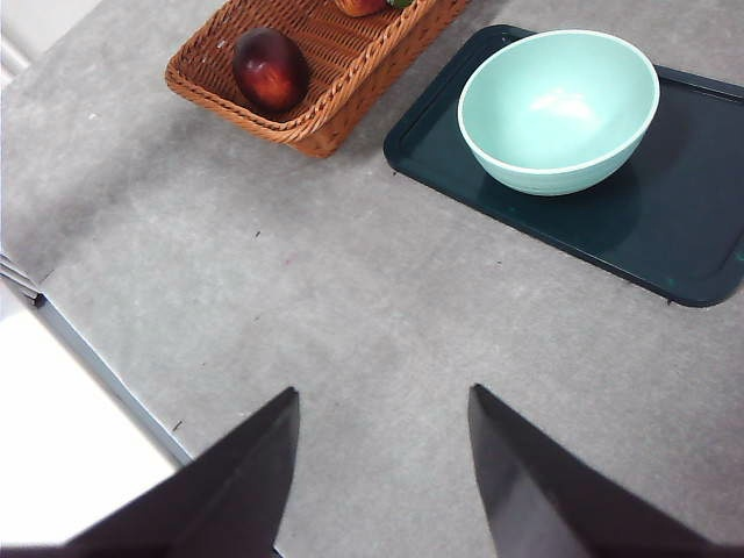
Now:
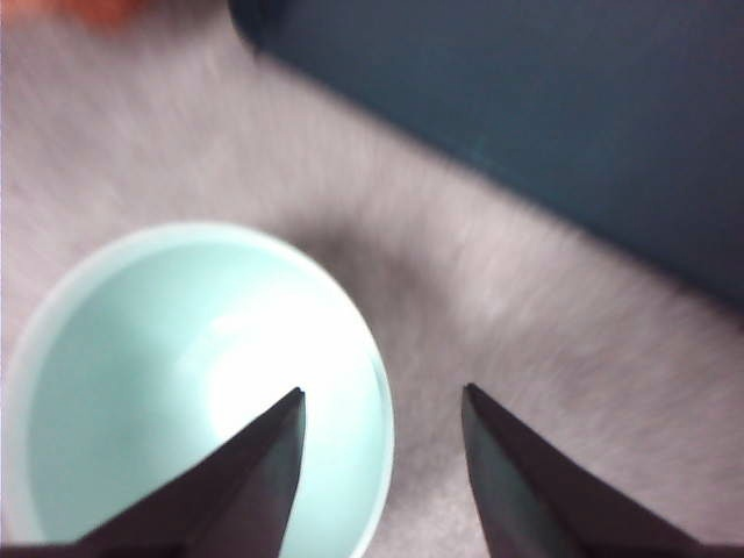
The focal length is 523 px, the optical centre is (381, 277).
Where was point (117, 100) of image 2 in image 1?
[317, 187]
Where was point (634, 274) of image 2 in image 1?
[599, 275]
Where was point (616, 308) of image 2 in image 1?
[588, 292]
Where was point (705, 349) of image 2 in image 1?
[640, 314]
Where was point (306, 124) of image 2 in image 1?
[418, 199]
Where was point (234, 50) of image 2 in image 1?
[383, 163]
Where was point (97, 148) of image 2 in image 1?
[303, 209]
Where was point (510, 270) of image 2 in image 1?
[528, 272]
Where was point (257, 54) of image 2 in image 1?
[395, 165]
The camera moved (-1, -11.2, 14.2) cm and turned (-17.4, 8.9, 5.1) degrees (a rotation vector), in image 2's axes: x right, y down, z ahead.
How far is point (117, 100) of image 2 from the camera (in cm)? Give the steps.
Match in image 1: (317, 187)
Lens distortion: small
Corrected for the turn = (317, 187) rotated by (17.4, -8.9, -5.1) degrees = (203, 13)
Disparity in y = 13 - 100 = -87 px
Pixels from centre = 13 - 277 = -264 px
Depth = (focal length · move down - pixels from centre · move ahead) / disparity = (523 · (-11.2) - (-264) · 14.2) / (-87) = (-5857.6 - (-3748.8)) / (-87) = -2108.8 / (-87) = 24.2 cm
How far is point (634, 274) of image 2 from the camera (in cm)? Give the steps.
Match in image 1: (599, 275)
Lens distortion: small
Corrected for the turn = (599, 275) rotated by (17.4, -8.9, -5.1) degrees = (509, 99)
Disparity in y = 99 - 274 = -175 px
Pixels from centre = 99 - 277 = -178 px
Depth = (focal length · move down - pixels from centre · move ahead) / disparity = (523 · (-11.2) - (-178) · 14.2) / (-175) = (-5857.6 - (-2527.6)) / (-175) = -3330 / (-175) = 19.0 cm
